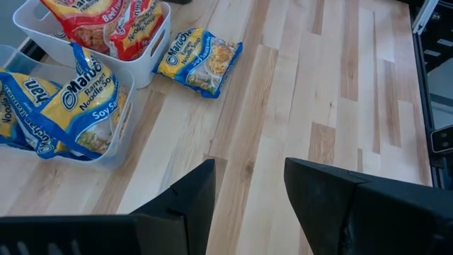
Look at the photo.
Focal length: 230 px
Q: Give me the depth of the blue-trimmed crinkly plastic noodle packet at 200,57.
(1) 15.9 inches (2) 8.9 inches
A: 1
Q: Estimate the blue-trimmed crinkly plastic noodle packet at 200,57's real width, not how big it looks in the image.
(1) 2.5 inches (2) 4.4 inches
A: 2
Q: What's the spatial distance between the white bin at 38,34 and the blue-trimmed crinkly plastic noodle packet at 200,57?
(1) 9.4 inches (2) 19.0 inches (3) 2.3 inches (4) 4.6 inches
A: 1
